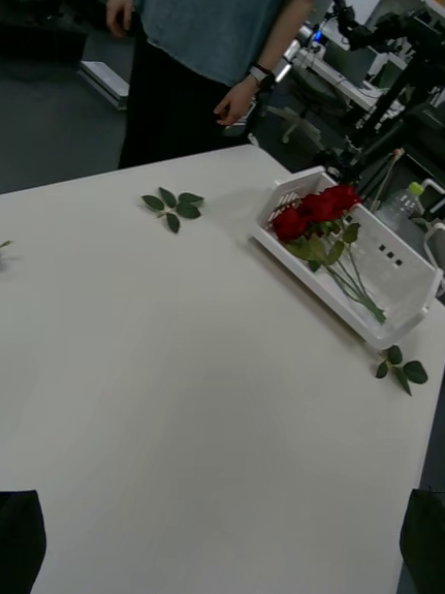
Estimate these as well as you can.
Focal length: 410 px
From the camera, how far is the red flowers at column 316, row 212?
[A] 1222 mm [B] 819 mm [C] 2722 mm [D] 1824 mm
[B] 819 mm
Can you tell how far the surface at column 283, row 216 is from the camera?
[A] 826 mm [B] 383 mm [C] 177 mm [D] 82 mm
[A] 826 mm
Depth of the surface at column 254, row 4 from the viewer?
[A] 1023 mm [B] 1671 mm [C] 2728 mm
[A] 1023 mm
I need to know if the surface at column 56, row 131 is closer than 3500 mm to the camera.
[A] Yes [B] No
[A] Yes
